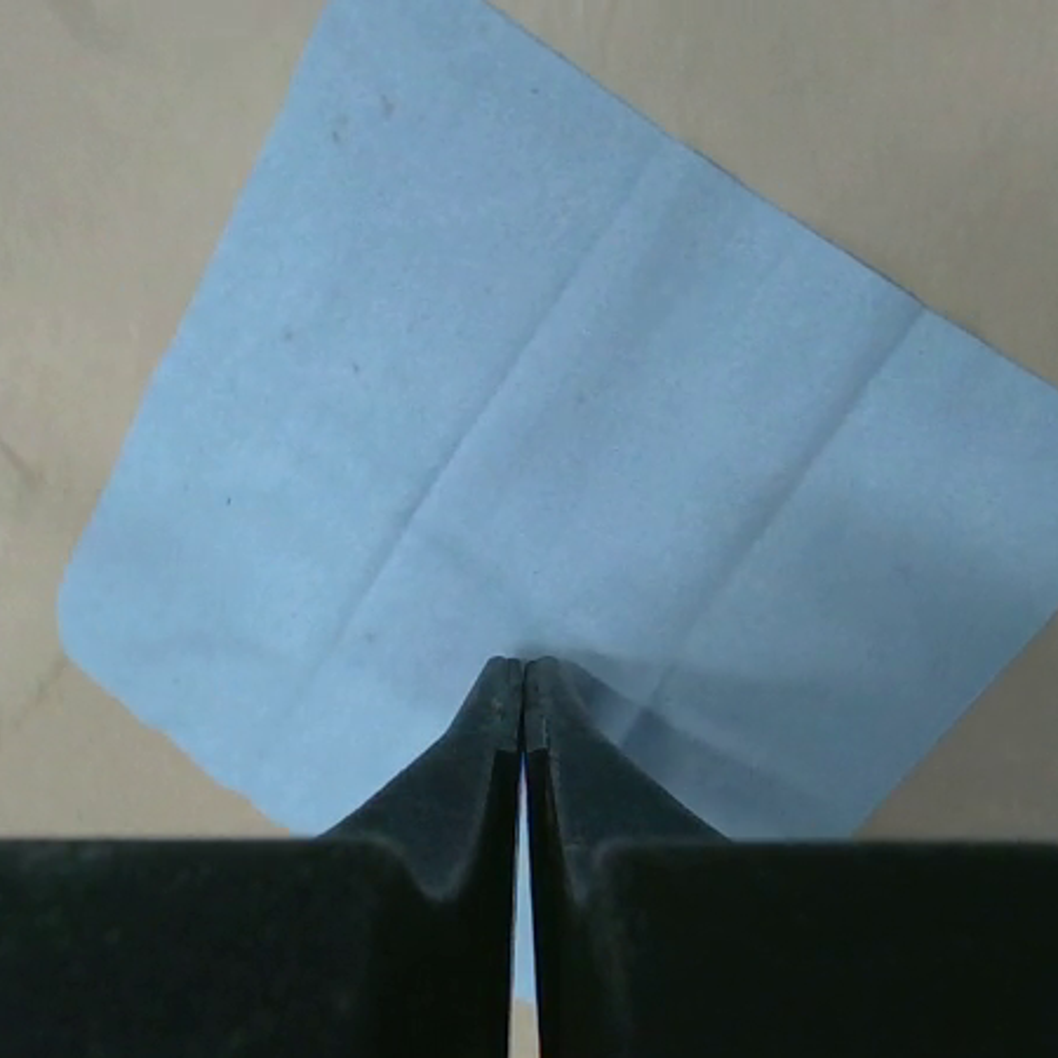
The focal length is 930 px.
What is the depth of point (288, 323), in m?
0.145
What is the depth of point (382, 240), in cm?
13.8
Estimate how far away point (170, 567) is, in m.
0.164
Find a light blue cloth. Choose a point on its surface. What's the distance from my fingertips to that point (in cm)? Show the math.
Where the fingertips would meet: at (523, 675), depth ≈ 15.0 cm
Light blue cloth: at (511, 386), depth ≈ 13.9 cm
Ahead = object depth - fingertip depth = 13.9 - 15.0 = -1.1 cm
Right of the fingertips ≈ -0.2 cm
Down from the fingertips ≈ -4.4 cm
Straight-line distance = √(ahead² + right² + down²) = √((-1.1)² + (-0.2)² + (-4.4)²) = 4.5 cm
